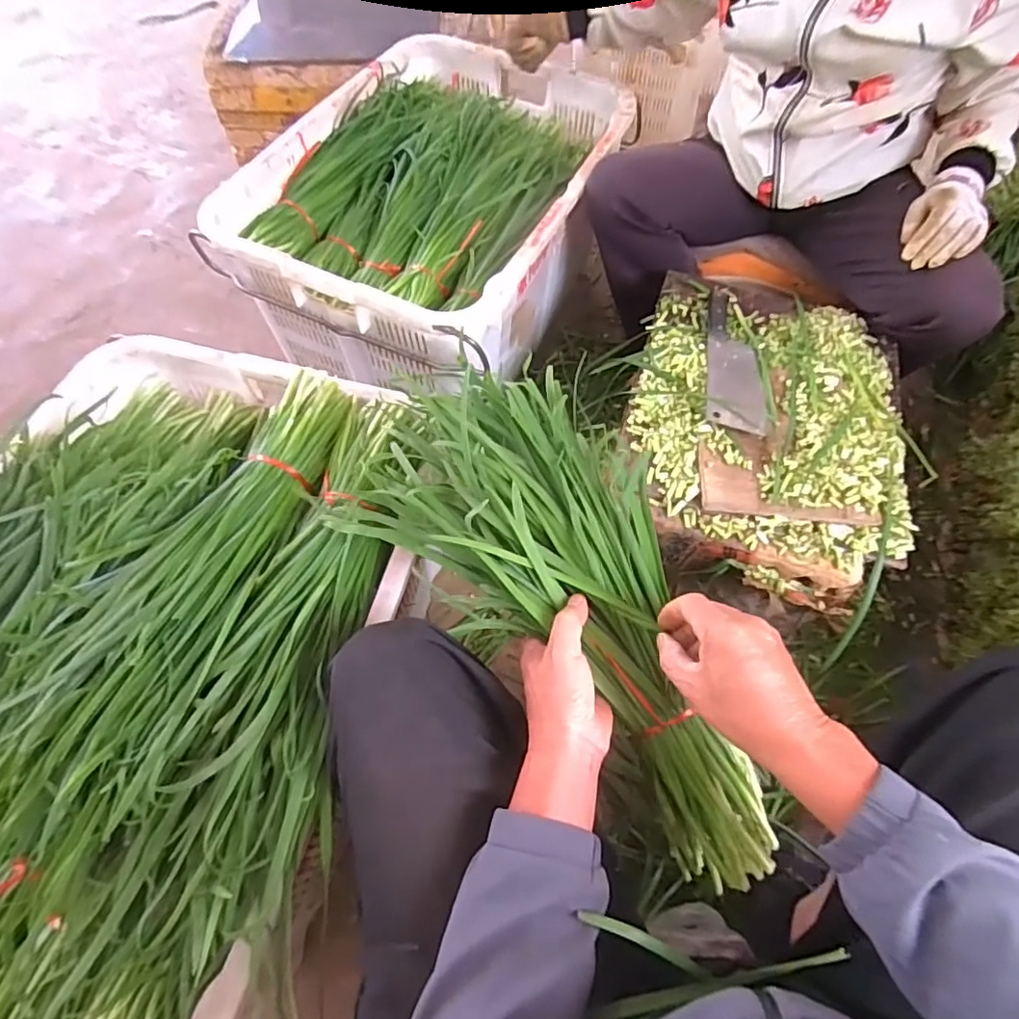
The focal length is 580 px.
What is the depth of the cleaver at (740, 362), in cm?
83.0
